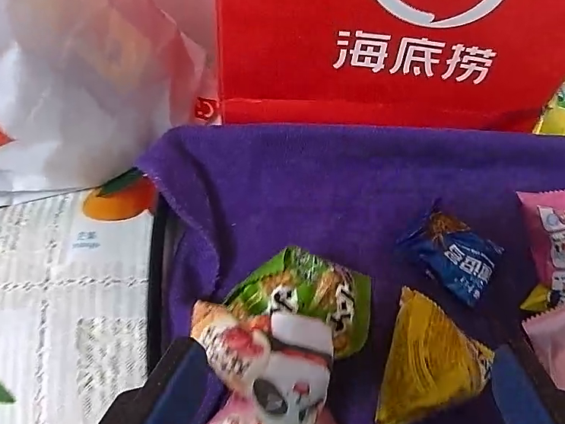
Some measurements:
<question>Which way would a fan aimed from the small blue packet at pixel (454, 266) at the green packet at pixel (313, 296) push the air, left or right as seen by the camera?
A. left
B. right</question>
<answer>A.</answer>
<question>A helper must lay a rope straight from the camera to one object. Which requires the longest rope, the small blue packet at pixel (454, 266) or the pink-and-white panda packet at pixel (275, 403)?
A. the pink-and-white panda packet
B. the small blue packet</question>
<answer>B.</answer>
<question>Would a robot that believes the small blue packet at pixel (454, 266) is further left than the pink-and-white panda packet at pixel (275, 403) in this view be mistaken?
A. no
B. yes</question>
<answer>B.</answer>
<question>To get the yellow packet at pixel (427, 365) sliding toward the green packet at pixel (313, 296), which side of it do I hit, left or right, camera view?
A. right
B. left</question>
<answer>A.</answer>
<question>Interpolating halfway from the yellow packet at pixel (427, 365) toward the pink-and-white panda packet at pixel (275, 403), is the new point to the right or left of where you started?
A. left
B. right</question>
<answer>A.</answer>
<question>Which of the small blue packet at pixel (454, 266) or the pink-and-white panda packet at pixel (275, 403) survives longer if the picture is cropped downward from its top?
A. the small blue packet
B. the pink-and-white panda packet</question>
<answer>B.</answer>
